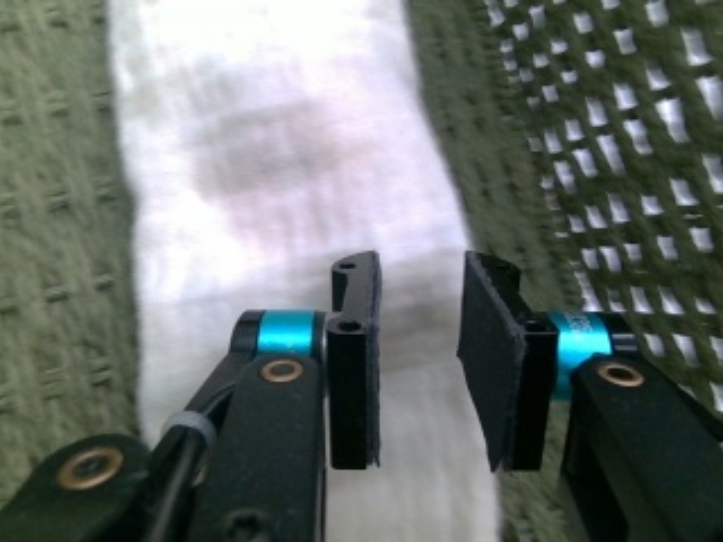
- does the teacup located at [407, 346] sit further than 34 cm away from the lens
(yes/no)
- Teacup not visible.
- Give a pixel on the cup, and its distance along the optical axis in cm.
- No cup visible.
